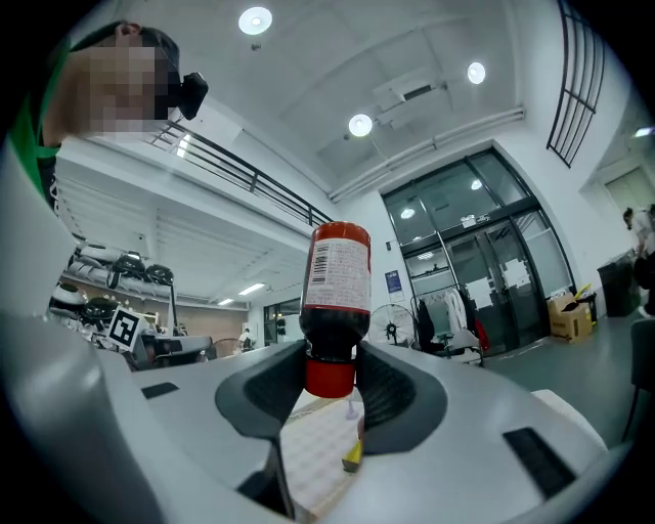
(1) Not the pixel distance, the real one: how far is the surface at <237, 212> from the surface at <335, 217>? (in m) Reply in plain English.
Solution: Approximately 3.20 meters.
(2) Compute the depth of the surface at <439, 281> in camera coordinates. (in m) Reply in plain English.
Solution: It's 2.99 meters away.
(3) Can you measure the surface at <467, 190> to the surface at <318, 195>? (in m) Reply in plain English.
Solution: Just about 4.03 meters.
(4) farther from camera: the surface at <375, 216> or the surface at <237, 212>? Reply in plain English.
Solution: That's the surface at <375, 216>.
(5) How far away does the surface at <335, 217> sit from the point where this was shot? (in m) Reply in plain English.
Solution: 4.51 meters.
